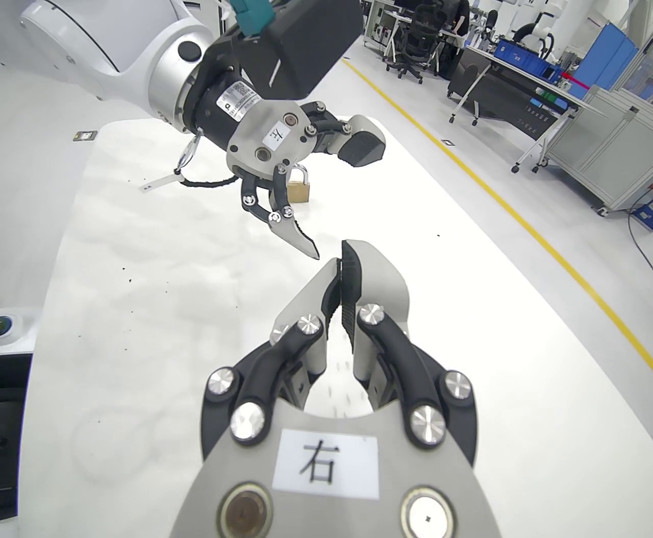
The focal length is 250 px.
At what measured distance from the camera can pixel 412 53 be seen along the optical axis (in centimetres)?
378.0

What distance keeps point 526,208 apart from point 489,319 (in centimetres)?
218.1

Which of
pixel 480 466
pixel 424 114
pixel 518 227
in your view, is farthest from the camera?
pixel 424 114

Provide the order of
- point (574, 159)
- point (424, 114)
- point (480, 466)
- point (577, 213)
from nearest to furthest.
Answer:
point (480, 466) < point (577, 213) < point (574, 159) < point (424, 114)

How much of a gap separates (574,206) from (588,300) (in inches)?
47.67

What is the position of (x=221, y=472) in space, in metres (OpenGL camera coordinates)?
(-0.025, -0.049, -0.050)

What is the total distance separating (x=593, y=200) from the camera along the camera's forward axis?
2.274 m

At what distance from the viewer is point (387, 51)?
4036 mm

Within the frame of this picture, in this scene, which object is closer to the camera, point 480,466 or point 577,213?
point 480,466

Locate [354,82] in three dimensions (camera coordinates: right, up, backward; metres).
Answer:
(0.308, 2.357, -3.210)

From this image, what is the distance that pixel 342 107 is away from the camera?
2593 millimetres

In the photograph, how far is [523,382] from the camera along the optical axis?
0.254m

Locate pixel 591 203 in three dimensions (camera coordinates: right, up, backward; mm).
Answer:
(2567, 513, -2226)

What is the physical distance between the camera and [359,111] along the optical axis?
101.89 inches

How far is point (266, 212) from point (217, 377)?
6.21 inches

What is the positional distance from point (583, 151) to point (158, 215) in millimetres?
3433

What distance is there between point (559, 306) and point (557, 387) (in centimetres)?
151.1

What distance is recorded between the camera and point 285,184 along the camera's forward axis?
0.195 meters

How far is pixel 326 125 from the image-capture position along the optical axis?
209 millimetres

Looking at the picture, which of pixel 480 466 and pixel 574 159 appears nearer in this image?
pixel 480 466

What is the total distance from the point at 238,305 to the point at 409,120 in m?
3.045

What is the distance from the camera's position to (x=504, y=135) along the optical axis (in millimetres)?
2894

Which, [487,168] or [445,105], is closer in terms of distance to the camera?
[487,168]
